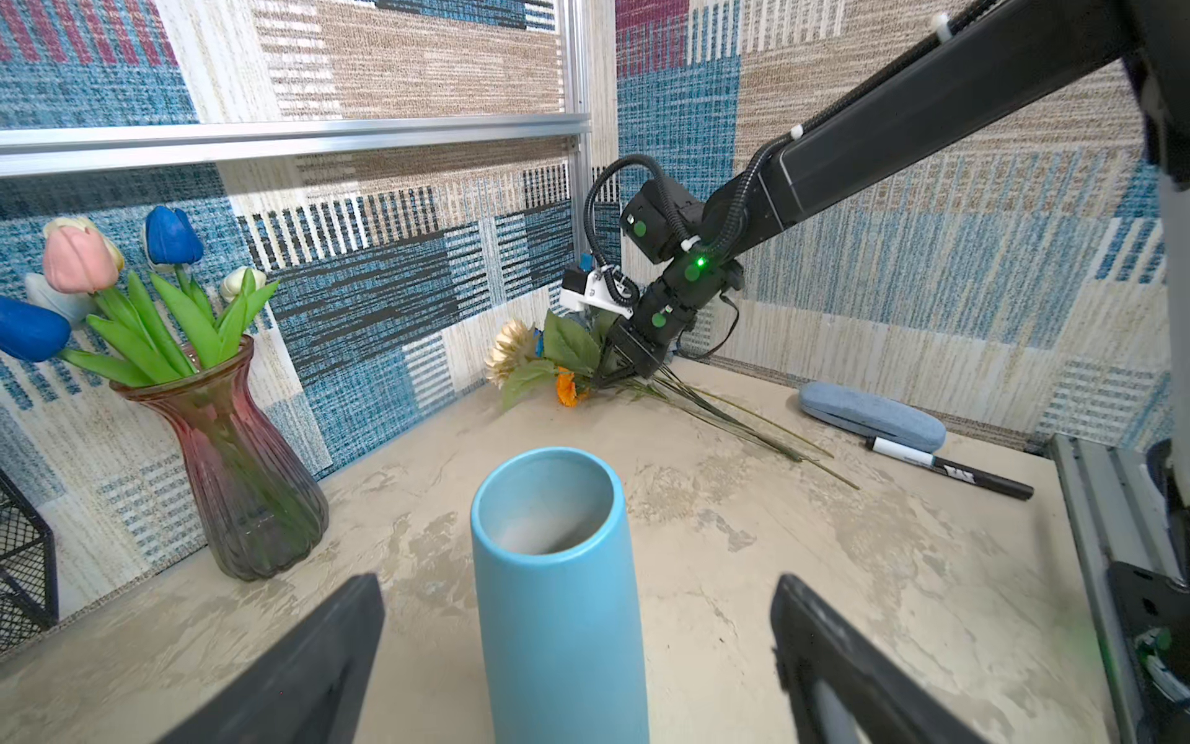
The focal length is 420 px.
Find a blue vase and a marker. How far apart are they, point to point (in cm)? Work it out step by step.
Blue vase: at (553, 580), depth ≈ 16.3 cm
Marker: at (947, 467), depth ≈ 47.3 cm
Difference in the image plane ≈ 43.6 cm
Depth difference = 47.3 - 16.3 = 31.0 cm
Straight-line distance = sqrt(difference in the image plane^2 + depth difference^2) = sqrt(43.6^2 + 31.0^2) = 53.5 cm
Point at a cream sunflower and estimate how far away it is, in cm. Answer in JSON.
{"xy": [512, 351], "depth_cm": 65.4}
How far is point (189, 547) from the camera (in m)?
0.484
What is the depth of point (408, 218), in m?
0.605
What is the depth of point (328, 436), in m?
0.584
